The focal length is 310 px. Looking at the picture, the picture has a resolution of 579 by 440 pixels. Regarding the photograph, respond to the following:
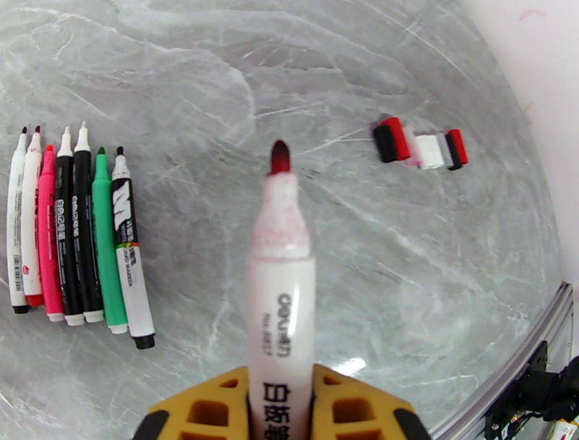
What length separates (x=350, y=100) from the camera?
0.832ft

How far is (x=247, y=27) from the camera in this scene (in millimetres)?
234

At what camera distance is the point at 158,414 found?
0.06 m

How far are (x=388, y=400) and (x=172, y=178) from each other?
184 mm

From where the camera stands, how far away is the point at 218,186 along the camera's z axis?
0.21m

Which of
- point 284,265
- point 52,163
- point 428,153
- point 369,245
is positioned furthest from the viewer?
point 428,153

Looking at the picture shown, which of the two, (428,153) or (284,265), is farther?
(428,153)

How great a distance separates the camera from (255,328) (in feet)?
0.20

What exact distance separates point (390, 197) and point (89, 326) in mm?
255

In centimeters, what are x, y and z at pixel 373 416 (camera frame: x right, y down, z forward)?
(2.2, 4.5, 6.0)

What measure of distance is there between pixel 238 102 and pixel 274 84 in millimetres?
37

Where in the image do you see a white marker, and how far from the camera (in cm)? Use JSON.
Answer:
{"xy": [280, 289], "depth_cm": 6.1}

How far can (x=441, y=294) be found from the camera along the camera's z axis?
0.835 ft

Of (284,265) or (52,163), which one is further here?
(52,163)

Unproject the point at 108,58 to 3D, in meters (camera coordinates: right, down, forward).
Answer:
(-0.147, -0.143, 0.190)

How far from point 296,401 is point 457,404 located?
1.010 ft

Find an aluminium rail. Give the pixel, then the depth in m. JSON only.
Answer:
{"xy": [506, 376], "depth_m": 0.285}

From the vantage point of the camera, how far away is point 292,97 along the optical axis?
0.772ft

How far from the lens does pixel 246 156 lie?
21.5 cm
